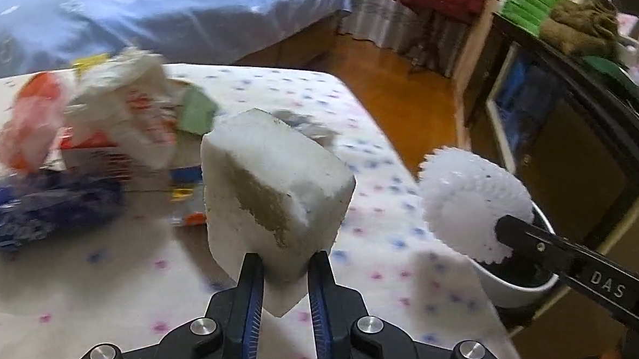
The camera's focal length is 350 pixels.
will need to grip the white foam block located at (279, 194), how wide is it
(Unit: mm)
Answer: about 52mm
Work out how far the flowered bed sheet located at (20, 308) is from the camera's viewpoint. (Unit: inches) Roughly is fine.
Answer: about 6in
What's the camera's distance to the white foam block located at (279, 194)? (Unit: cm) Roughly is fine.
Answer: about 10cm
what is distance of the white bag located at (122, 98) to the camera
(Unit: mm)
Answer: about 192mm
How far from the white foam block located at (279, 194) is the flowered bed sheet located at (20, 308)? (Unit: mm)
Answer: about 191mm
